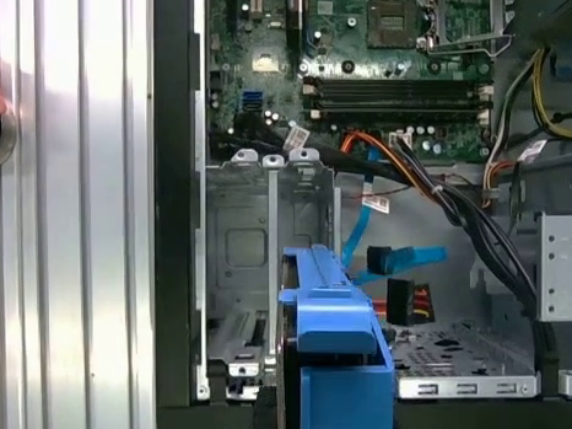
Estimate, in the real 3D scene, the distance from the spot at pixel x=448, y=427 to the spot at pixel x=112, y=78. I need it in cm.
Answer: ~38.8 centimeters
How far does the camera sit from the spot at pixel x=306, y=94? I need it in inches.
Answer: ~15.9 inches
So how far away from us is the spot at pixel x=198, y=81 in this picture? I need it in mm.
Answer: ~270 millimeters
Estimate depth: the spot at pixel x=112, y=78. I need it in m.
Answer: ~0.442 meters
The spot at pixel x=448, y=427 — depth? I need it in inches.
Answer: ~10.4 inches
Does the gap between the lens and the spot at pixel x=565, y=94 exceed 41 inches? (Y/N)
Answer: N
